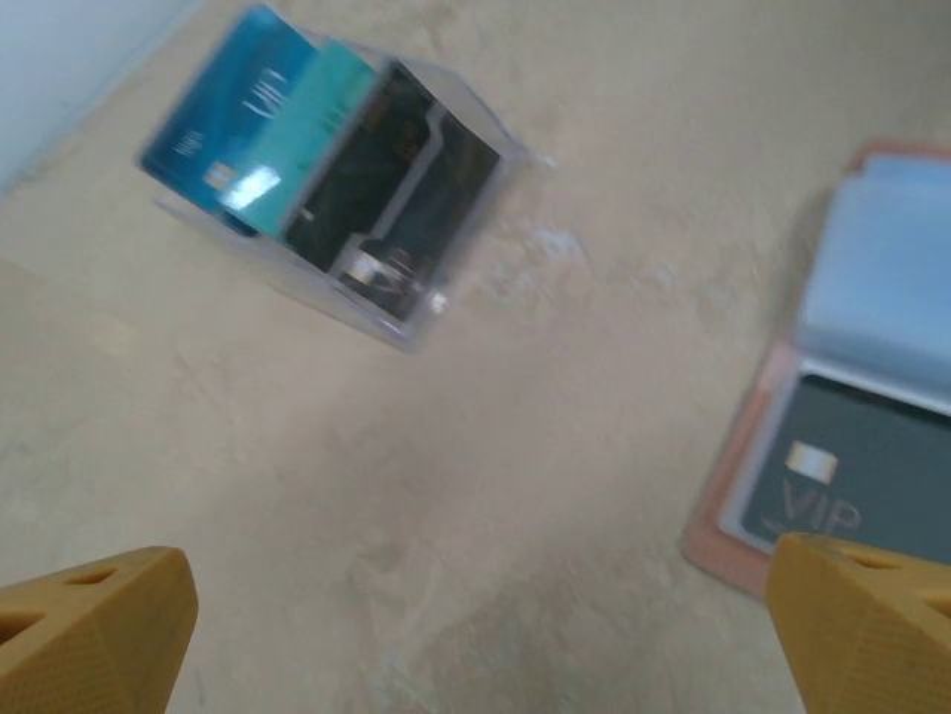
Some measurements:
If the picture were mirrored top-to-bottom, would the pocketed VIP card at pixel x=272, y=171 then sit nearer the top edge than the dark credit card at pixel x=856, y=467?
no
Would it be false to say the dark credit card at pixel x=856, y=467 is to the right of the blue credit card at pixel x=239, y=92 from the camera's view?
no
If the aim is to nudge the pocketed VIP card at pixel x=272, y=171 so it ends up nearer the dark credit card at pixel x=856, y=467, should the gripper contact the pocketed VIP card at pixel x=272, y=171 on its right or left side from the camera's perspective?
left
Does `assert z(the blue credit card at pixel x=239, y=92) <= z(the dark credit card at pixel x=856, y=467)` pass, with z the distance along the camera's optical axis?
no
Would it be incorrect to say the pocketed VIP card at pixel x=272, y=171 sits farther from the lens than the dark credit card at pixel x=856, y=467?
no
